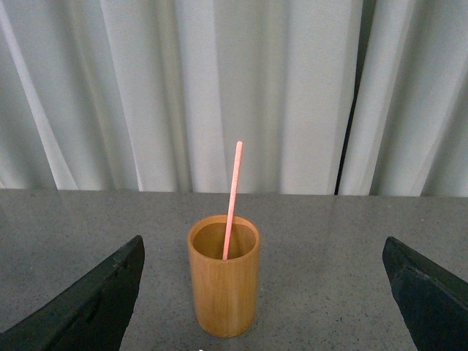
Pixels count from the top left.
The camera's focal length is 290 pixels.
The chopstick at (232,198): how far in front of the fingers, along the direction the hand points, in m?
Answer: I'd say 0.216 m.
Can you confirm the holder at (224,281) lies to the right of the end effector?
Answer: No
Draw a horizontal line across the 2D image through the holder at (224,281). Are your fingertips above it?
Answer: Yes.
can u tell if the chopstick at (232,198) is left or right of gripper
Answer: Pretty sure it's left.
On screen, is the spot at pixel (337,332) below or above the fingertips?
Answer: In the picture, the spot at pixel (337,332) is below the fingertips.
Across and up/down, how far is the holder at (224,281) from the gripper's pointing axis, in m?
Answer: It's 0.019 m left and 0.176 m down.
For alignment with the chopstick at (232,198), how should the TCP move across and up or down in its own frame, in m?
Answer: Move 0.011 m left and 0.126 m down.
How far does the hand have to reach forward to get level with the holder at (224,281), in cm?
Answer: That'd be 13.5 cm.
